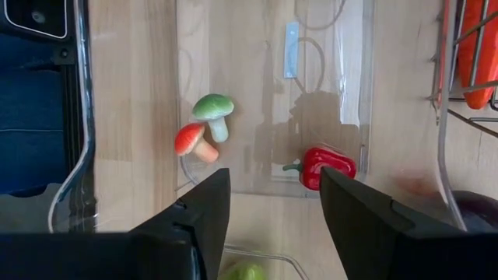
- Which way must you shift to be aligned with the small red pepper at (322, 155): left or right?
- Right
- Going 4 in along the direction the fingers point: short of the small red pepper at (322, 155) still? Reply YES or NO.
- NO
